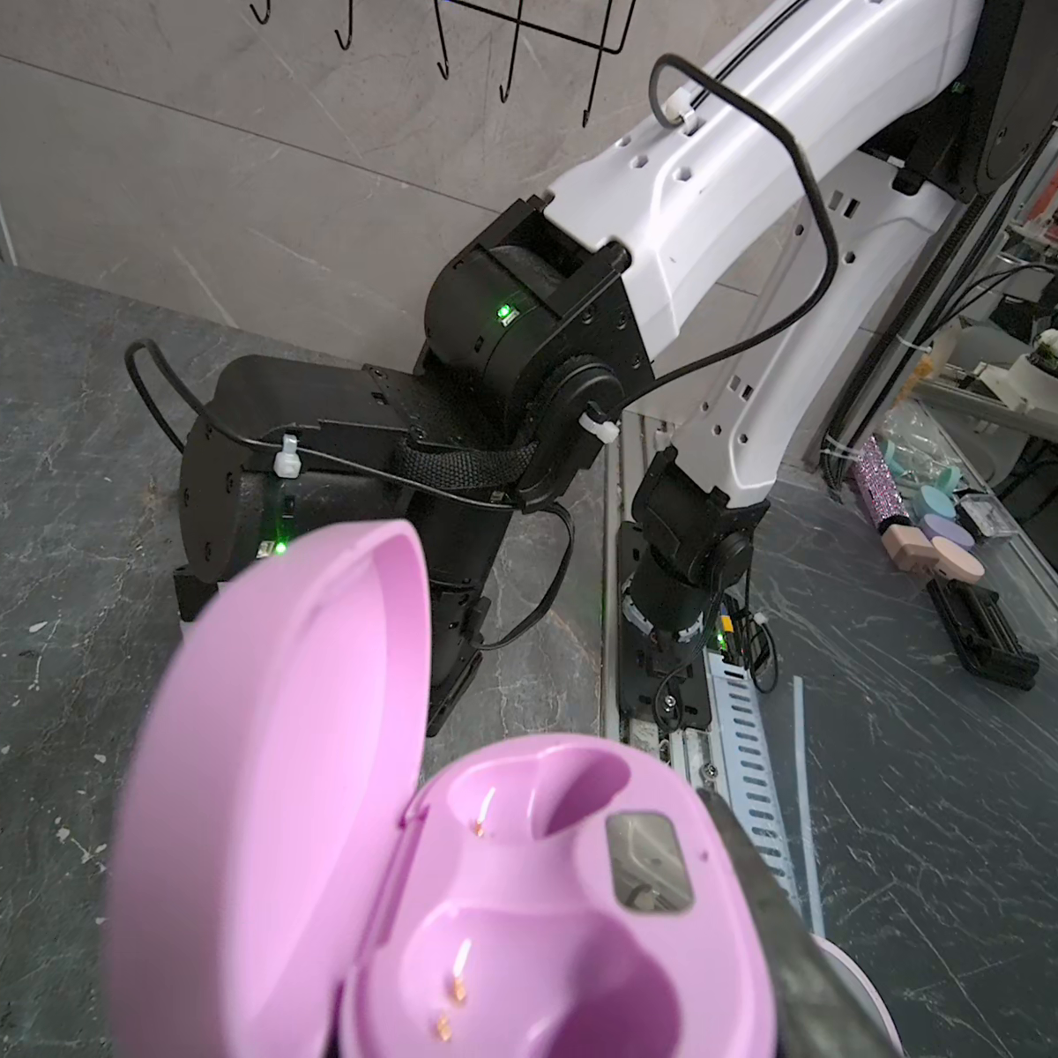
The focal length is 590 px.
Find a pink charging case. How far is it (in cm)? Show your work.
Pixel: (515, 912)
Edges: (122, 789), (690, 789)
Apparent span = 690 - 122 = 568 px
True span ≈ 5.8 cm
Distance = focal length * true span / apparent span = 590 * 5.8 / 568 = 6.0 cm
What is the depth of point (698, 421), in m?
0.393
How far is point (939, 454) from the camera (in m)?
0.889
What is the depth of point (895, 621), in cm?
59.5
